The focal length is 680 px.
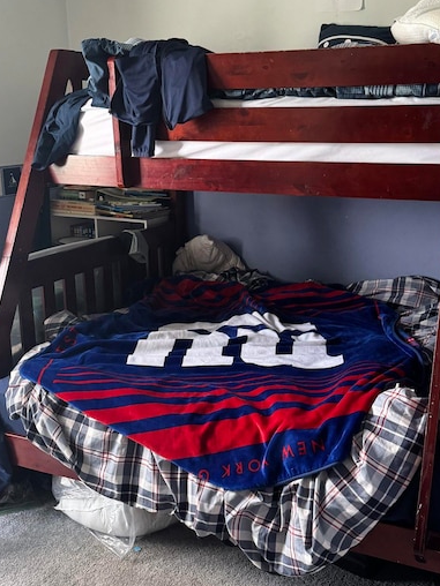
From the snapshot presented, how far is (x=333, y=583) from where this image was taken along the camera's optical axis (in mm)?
2116

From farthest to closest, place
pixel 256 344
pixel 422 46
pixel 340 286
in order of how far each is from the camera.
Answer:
pixel 340 286
pixel 256 344
pixel 422 46

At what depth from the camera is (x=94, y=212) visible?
329 centimetres

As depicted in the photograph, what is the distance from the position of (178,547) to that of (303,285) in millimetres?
1245

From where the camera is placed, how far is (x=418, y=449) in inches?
70.5

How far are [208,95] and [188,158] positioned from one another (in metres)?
0.24

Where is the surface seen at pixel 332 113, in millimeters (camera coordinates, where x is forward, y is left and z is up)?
(2031, -342, 548)

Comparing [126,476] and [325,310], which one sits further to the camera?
[325,310]

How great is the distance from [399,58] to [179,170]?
2.77ft

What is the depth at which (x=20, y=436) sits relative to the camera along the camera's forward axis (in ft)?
8.00

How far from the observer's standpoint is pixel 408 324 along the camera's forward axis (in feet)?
8.61

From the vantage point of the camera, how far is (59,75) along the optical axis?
8.42ft

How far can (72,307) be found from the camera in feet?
9.59

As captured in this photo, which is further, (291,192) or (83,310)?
(83,310)

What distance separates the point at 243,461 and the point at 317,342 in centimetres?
70

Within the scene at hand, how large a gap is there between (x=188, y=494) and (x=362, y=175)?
1080 millimetres

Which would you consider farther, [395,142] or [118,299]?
[118,299]

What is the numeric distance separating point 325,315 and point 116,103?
118 cm

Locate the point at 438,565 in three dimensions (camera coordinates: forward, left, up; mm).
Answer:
(1795, -579, -722)

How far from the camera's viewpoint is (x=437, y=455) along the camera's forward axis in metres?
1.76

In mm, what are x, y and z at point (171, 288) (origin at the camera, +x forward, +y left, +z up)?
(3119, 218, 20)

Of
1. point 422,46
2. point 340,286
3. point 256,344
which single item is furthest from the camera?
point 340,286

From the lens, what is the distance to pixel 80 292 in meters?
3.22
